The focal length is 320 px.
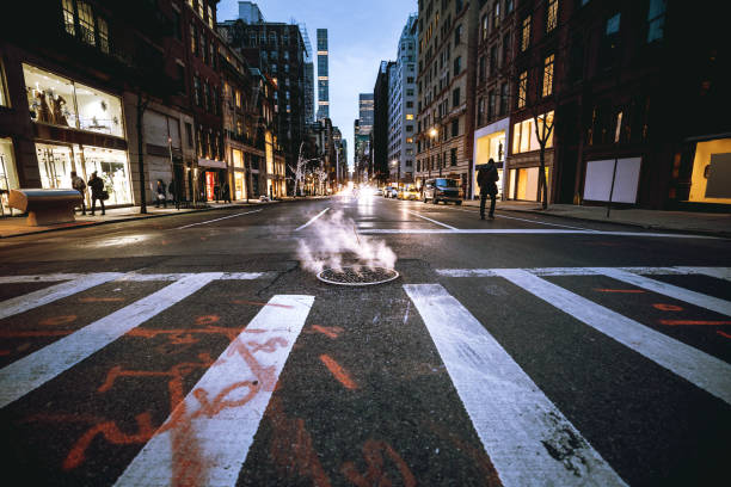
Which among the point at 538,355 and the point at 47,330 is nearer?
the point at 538,355

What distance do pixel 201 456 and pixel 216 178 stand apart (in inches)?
1466

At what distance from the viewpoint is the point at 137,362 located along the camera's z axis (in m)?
2.31

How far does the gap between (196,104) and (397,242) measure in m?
30.7

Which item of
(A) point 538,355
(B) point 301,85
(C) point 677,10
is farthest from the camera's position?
(B) point 301,85

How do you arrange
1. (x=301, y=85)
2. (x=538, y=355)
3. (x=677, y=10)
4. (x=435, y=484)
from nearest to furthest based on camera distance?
(x=435, y=484), (x=538, y=355), (x=677, y=10), (x=301, y=85)

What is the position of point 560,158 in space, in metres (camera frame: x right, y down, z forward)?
(14.92, -6.52, 24.59)

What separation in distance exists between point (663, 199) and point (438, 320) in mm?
20820

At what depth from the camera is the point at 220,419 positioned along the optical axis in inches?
67.4

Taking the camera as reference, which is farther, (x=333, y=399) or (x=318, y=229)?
(x=318, y=229)

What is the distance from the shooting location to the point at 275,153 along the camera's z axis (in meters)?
56.6

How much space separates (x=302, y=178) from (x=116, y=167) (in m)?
50.3

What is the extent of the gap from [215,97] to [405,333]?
38785 mm

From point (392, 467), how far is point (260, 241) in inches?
265

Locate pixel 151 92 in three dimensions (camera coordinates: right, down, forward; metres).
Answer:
(-14.97, -10.55, 22.48)

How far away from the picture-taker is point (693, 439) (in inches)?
61.1

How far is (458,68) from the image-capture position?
41.6 m

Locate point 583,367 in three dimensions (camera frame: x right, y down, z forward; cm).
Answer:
(152, 86, 224)

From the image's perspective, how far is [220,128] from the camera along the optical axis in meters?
34.8

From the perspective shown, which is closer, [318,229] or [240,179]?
[318,229]

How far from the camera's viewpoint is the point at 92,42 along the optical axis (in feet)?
60.6

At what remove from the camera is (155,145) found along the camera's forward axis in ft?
78.8

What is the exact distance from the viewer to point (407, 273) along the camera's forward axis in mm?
4664
